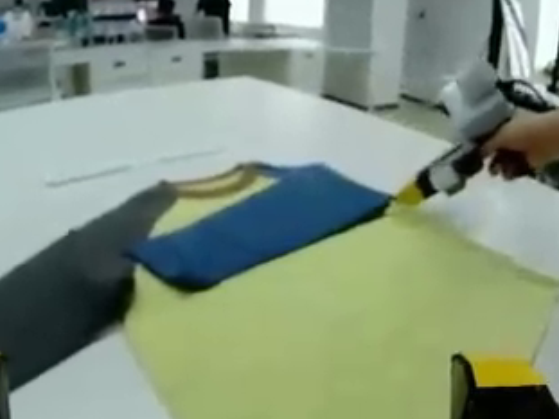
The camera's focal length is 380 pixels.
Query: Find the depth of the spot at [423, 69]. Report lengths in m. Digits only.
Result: 4.756
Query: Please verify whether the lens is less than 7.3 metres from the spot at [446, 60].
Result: yep
